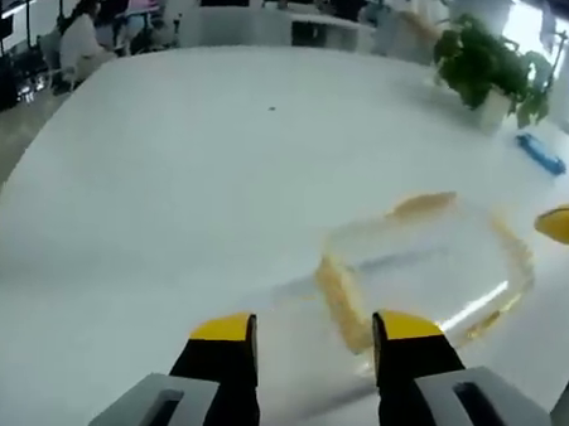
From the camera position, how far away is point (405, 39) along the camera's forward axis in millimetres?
1114

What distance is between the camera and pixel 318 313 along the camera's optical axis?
0.694 feet

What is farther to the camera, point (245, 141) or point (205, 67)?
point (205, 67)

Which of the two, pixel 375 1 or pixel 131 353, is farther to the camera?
pixel 375 1

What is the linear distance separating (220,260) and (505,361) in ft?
0.97

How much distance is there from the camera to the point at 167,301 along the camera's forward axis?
0.682 ft

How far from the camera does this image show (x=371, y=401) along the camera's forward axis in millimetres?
156

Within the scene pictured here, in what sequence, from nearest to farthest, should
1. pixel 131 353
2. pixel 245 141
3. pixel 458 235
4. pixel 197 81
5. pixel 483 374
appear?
pixel 483 374, pixel 131 353, pixel 458 235, pixel 245 141, pixel 197 81

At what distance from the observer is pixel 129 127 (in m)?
0.41

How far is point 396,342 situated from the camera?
8.0 centimetres

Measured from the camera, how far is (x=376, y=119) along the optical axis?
0.49 metres

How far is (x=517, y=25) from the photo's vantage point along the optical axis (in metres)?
2.19

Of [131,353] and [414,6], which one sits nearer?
[131,353]

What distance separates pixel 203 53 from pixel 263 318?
93.2 centimetres

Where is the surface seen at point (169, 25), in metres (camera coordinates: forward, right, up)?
(2.629, -1.589, 2.360)

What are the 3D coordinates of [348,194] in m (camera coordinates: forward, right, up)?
(0.321, 0.078, 0.022)

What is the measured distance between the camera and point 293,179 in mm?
334

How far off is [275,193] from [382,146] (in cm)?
21.7

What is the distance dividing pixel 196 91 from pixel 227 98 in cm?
9.7

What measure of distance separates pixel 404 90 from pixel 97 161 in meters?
0.79

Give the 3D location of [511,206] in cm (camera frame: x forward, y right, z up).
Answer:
(32.8, 37.4, 0.3)

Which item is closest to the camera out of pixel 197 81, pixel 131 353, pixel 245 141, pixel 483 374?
pixel 483 374

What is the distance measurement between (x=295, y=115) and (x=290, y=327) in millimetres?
384
